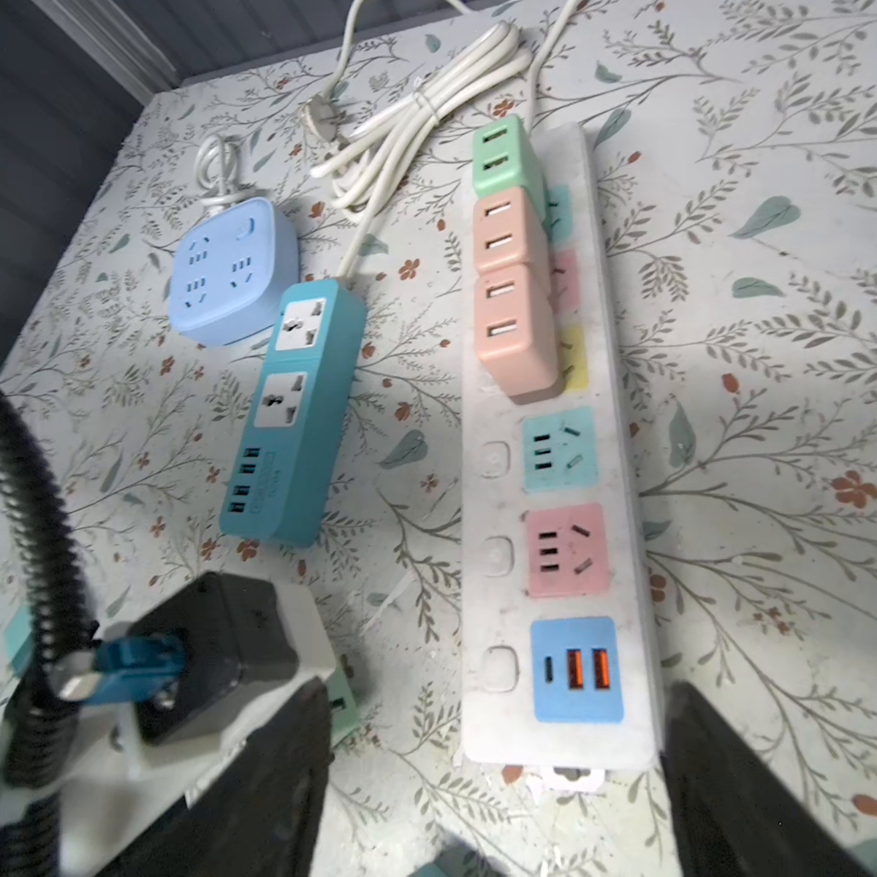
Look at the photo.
(1) To crop the teal strip at column 300, row 410 out of this picture while leaving the white power strip at column 550, row 470 in, which edge, right or left, should the crop come from?
Solution: left
(2) If someone who confuses left with right were asked to point at the object on the left here, which would they point at, the teal strip at column 300, row 410 or the white power strip at column 550, row 470?
Solution: the white power strip
